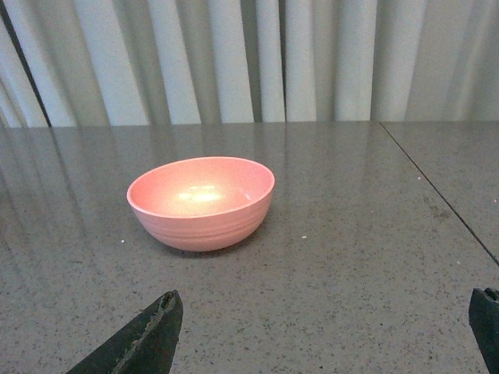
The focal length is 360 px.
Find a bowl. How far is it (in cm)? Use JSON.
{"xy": [199, 204], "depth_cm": 39.1}
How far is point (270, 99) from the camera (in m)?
0.697
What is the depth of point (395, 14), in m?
0.636
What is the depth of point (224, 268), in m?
0.309
